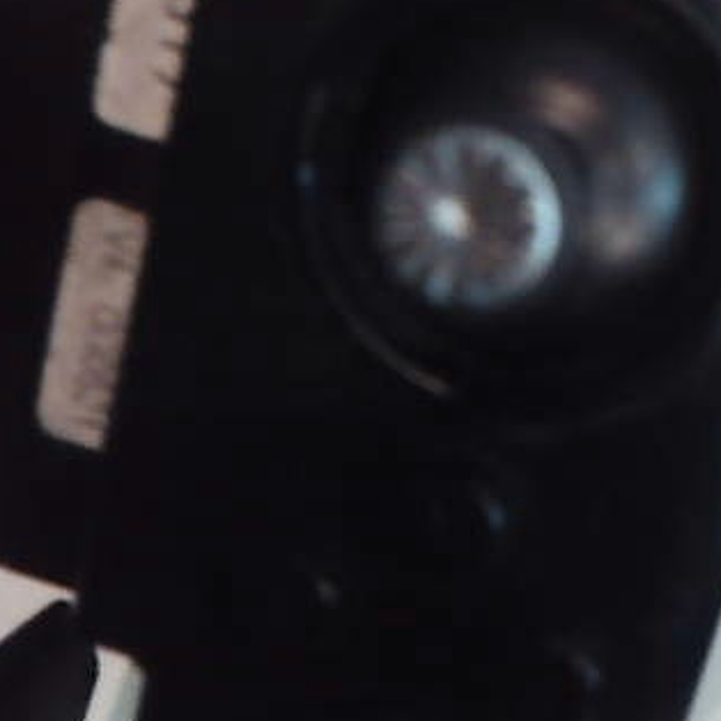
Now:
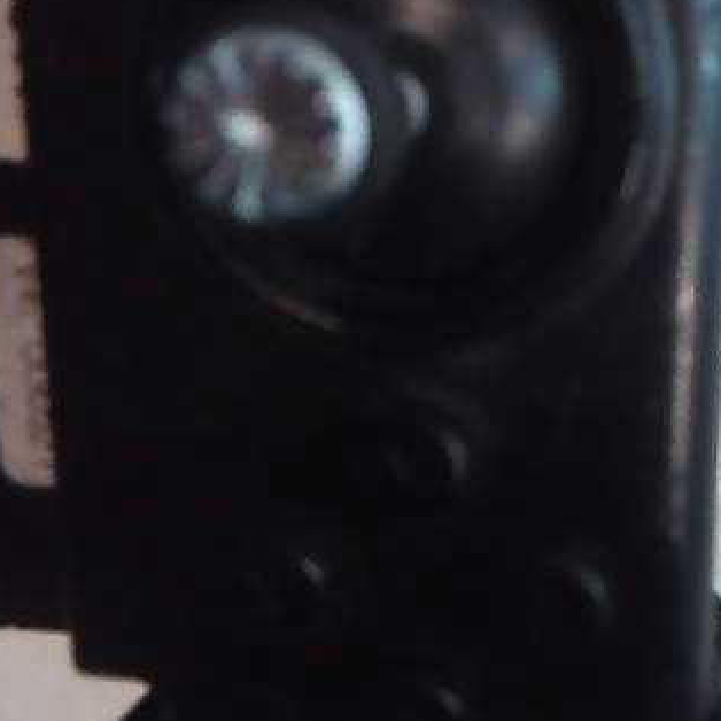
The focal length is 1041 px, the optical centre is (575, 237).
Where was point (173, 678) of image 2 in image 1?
on the gripper
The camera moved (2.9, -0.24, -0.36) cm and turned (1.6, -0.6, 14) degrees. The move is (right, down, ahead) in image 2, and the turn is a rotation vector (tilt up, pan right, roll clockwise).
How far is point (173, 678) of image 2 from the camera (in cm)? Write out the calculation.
Same point in image 1: it moves with the camera, so can't triangulate
Depth: about 7.8 cm
